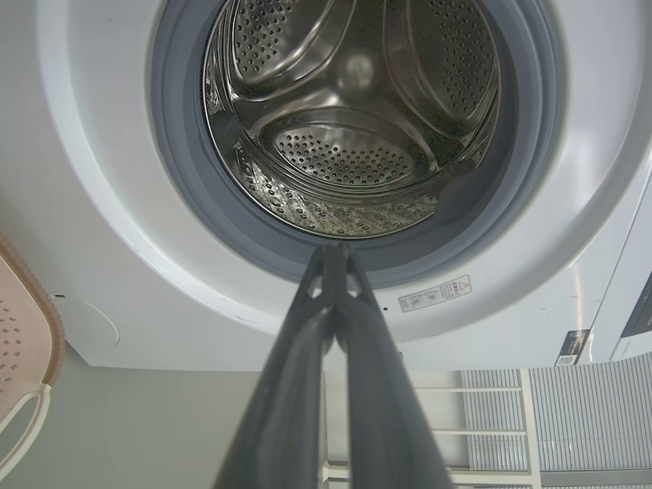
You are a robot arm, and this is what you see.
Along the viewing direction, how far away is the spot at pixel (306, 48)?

Around 58.8 cm.

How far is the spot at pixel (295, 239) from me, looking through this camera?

Around 42.0 cm.

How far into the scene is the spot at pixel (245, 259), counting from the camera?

Around 38.9 cm.

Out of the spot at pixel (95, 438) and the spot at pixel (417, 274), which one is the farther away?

The spot at pixel (95, 438).

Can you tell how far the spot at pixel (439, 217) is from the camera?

Around 37.4 cm.

